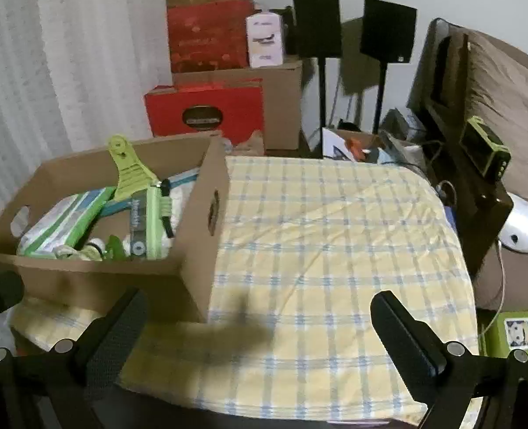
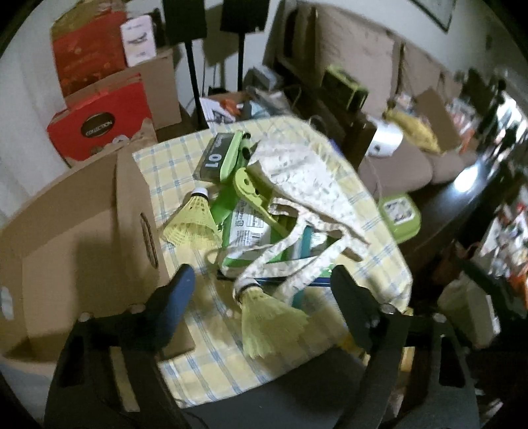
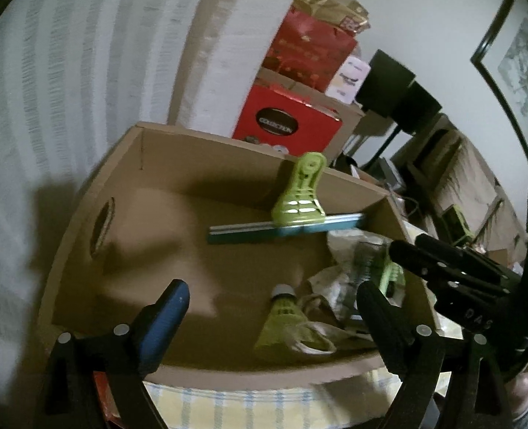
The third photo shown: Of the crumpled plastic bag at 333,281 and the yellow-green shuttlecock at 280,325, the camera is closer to the yellow-green shuttlecock.
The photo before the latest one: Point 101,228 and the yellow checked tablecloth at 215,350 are 23.5 cm apart.
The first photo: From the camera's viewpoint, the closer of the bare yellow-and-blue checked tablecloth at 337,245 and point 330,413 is point 330,413.
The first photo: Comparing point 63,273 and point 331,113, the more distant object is point 331,113.
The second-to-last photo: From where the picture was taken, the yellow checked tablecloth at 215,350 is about 18.0 cm away.
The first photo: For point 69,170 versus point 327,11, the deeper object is point 327,11.
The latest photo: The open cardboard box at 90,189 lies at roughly 14.5 cm from the camera.
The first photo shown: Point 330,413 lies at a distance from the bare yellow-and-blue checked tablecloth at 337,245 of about 19.8 cm.
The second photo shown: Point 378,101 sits 82.4 cm from the camera.
